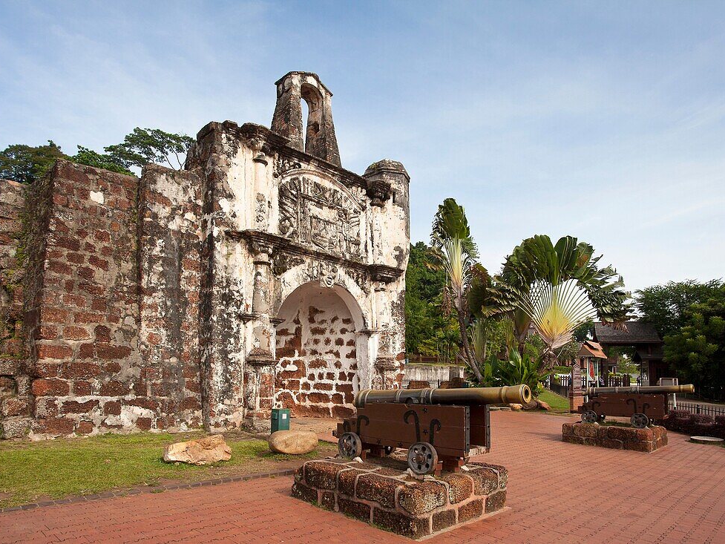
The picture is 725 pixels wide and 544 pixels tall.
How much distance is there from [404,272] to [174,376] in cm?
645

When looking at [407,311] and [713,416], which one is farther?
[407,311]

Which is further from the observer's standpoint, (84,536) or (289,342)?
(289,342)

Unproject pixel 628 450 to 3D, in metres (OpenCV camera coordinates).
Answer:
(4.98, 3.34, 10.31)

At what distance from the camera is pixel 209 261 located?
9.70 metres

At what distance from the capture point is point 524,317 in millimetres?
21273

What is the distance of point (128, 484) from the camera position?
18.9ft

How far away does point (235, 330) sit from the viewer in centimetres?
969

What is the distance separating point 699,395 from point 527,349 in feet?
27.7

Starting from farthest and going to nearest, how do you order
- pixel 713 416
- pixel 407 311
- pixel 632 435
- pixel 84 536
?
pixel 407 311, pixel 713 416, pixel 632 435, pixel 84 536

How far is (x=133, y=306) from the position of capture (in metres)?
9.09

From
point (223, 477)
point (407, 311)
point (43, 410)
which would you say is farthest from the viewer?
point (407, 311)

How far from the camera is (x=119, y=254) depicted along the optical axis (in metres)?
9.08

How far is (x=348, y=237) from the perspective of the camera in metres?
12.4

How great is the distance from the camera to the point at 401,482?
4935mm

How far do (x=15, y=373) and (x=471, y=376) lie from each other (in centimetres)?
1909

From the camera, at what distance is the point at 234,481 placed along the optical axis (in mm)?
6335

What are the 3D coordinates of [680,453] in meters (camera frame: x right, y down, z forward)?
(5.91, 3.36, 10.22)

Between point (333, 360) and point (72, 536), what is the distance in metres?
9.23

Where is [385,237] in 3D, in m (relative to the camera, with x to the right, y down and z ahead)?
(0.57, -0.87, 13.50)

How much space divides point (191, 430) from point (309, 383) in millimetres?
4640

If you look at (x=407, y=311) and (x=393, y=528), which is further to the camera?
(x=407, y=311)

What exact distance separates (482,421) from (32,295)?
715 centimetres
